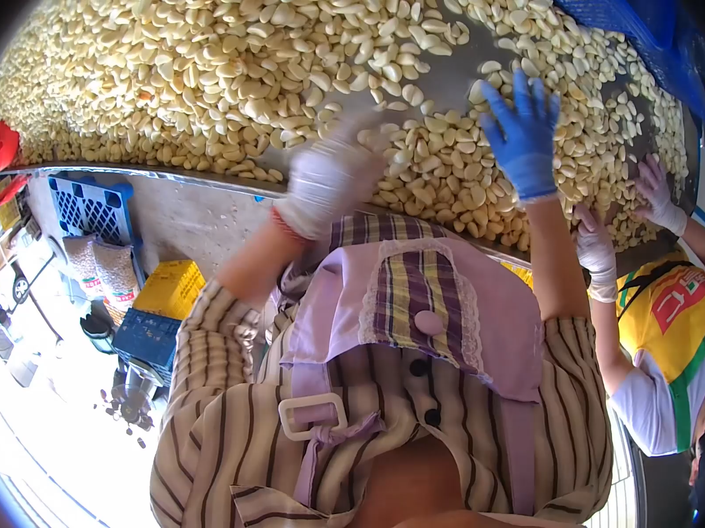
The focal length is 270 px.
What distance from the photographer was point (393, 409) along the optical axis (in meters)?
0.14

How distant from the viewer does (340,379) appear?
173 mm

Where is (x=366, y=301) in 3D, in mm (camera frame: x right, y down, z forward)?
(9, 22, 164)

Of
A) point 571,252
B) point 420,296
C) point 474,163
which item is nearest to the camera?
point 420,296

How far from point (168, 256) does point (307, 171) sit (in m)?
2.26

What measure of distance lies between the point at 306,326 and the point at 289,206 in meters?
0.15

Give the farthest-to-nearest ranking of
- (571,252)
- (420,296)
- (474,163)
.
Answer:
(474,163)
(571,252)
(420,296)

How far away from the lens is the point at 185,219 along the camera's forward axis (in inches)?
63.82

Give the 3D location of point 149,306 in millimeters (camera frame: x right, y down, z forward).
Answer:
(-1567, 316, 1642)

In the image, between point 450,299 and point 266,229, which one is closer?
point 450,299

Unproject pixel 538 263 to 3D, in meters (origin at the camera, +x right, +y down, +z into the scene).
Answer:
(0.250, -0.003, 0.303)

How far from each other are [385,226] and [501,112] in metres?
0.22

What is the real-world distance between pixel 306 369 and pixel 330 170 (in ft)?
0.64

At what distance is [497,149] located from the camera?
0.29 m

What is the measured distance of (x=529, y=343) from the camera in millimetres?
168

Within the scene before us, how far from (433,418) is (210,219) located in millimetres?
1766

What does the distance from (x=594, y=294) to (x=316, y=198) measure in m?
0.54

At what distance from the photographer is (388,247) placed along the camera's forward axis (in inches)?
9.58

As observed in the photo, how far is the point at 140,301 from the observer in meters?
1.76

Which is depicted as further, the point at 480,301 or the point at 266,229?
the point at 266,229

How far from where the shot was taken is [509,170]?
284 mm

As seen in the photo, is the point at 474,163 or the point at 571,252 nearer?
the point at 571,252

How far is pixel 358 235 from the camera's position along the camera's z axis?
334 mm
